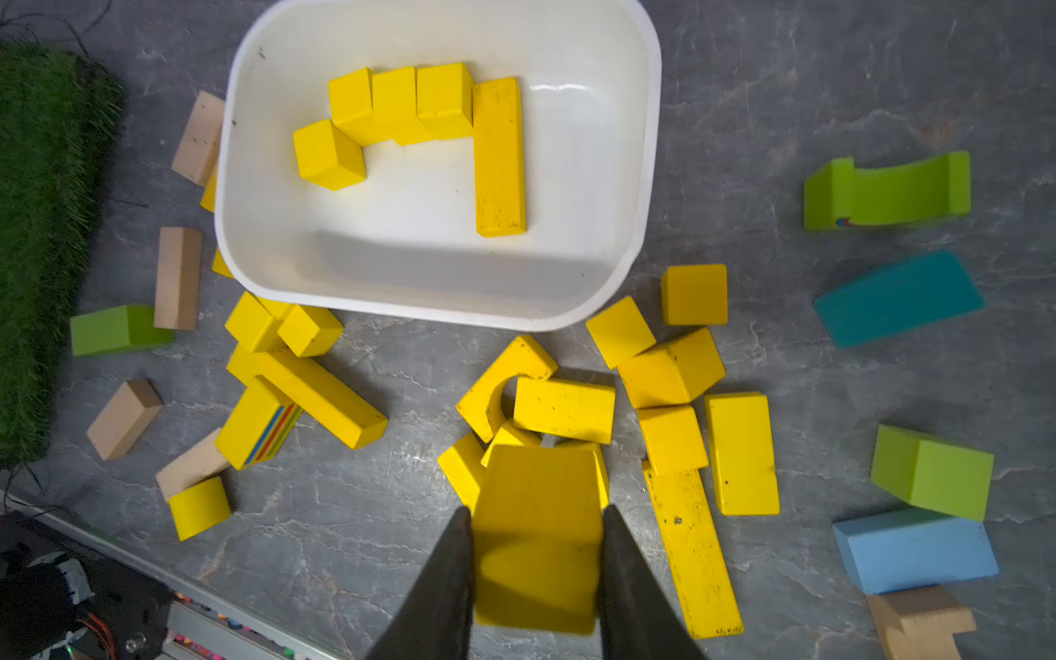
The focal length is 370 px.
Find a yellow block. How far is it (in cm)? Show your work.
Location: (538, 531)
Edges: (471, 527), (602, 541)
Span in pixels = sqrt((602 - 471)^2 + (541 - 527)^2) = 132 px
Real span ≈ 2.9 cm
Distance from the camera = focal length * real span / span in pixels = 370 * 2.9 / 132 = 8.1 cm
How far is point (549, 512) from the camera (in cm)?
8.6
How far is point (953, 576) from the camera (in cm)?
18.5
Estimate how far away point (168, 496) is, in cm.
28.3
